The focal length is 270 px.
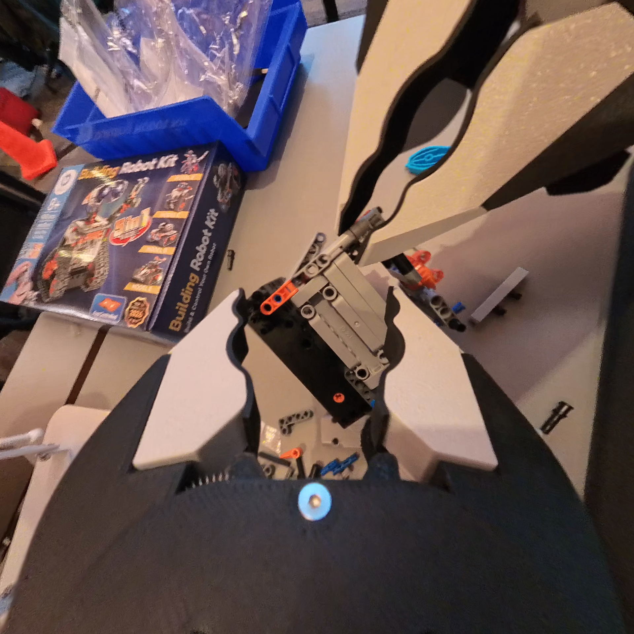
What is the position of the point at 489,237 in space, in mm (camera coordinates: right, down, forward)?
(146, -67, 225)

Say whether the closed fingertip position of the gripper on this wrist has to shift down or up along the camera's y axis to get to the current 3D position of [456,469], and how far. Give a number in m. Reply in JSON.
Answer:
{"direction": "down", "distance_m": 0.049}

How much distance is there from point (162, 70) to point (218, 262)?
0.240 metres

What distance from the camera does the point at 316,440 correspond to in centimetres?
23.0

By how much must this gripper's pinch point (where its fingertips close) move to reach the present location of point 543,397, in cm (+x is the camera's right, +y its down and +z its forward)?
(15.6, 7.1, 3.2)

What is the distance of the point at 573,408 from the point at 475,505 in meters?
0.183

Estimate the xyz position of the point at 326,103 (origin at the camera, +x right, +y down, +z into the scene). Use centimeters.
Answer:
(1.2, -26.8, 33.4)

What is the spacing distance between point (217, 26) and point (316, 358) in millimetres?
407

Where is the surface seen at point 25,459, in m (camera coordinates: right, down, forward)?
(-0.383, 0.188, 0.350)

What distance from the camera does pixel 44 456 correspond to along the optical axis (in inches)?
11.88

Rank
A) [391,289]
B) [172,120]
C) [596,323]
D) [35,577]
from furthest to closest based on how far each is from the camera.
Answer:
[172,120], [596,323], [391,289], [35,577]

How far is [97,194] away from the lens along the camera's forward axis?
350 millimetres

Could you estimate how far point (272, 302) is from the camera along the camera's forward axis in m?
0.144

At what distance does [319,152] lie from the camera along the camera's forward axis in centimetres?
31.7

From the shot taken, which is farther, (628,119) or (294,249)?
(294,249)

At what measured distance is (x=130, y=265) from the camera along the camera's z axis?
0.283 m

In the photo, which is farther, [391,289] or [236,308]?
[391,289]

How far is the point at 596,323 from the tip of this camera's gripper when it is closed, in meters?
0.198

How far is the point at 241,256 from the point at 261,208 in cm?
6.4

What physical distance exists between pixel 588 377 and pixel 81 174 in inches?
24.31

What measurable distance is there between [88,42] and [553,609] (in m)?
0.510

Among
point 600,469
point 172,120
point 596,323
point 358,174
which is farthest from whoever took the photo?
point 172,120

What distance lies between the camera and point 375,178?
0.116 metres

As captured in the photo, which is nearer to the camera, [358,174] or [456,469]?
[456,469]

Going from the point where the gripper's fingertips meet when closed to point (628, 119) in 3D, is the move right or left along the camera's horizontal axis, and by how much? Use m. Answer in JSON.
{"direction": "right", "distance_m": 0.068}

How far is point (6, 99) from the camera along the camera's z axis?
246.3 cm

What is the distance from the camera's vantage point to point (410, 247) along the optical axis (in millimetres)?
113
